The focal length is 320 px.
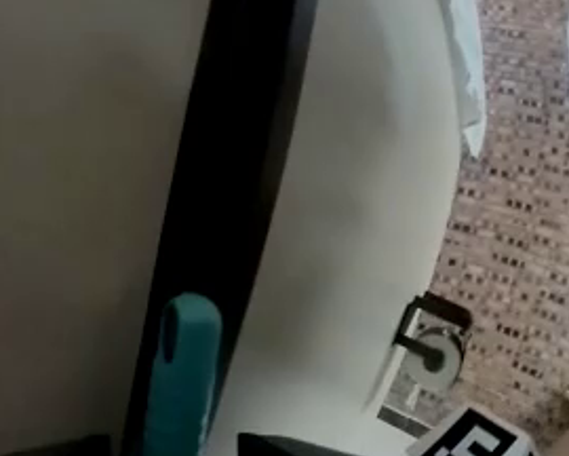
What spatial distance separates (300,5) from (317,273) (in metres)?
0.12

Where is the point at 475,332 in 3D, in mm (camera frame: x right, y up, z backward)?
(1289, -631, -2024)

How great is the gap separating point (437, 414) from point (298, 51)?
100.22 inches

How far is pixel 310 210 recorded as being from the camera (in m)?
0.14

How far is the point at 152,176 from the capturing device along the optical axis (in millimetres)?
80

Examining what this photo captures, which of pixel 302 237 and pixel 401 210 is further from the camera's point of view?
pixel 401 210

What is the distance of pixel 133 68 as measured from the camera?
6.9cm

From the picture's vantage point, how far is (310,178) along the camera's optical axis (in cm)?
13.7

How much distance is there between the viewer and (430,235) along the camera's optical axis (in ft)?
1.81

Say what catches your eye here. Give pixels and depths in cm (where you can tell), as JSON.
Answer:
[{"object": "teal grip", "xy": [178, 397], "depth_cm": 8.1}, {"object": "dark vertical strip", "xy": [249, 60]}]

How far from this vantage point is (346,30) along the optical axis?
0.14 meters

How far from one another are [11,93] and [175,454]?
10.8 cm

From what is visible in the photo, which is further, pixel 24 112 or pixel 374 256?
pixel 374 256

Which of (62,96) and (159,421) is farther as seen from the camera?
(159,421)

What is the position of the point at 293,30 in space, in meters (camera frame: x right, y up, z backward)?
(0.006, 0.069, -0.109)

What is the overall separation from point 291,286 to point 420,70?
24.4cm

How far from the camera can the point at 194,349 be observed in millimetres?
83

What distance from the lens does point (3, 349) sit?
0.160 feet
